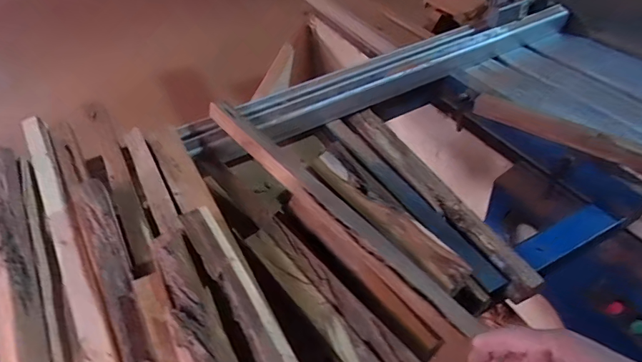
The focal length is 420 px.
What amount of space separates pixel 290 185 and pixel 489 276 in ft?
1.16

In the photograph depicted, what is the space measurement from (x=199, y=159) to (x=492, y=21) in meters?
0.81

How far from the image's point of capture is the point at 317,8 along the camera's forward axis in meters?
1.70

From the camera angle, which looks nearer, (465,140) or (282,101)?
(282,101)

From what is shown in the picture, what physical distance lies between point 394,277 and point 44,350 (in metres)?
0.50

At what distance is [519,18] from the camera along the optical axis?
1.09 m

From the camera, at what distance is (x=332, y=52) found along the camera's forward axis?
184.6 centimetres

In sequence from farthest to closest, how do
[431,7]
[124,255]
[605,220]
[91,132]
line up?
[431,7] → [91,132] → [605,220] → [124,255]

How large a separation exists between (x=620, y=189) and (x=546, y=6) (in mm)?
608

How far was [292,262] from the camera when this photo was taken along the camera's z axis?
64.8 cm

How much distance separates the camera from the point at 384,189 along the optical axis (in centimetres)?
77.0

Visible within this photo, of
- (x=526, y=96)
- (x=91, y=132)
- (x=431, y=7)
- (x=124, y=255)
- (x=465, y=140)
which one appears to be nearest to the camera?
(x=124, y=255)

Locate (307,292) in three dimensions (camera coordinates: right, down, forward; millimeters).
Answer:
(-20, 163, 606)

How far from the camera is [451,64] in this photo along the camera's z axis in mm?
1048

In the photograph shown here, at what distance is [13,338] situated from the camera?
1.862ft

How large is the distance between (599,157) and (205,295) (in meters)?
0.74

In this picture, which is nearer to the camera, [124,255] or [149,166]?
[124,255]

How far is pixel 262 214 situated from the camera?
0.73m

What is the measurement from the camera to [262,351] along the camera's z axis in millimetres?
497

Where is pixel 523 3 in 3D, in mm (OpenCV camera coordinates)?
(520, -456, 1069)

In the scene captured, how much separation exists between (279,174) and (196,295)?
0.27m

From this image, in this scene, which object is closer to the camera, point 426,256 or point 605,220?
point 426,256

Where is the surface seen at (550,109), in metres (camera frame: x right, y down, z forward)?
(0.505, -0.158, 0.915)
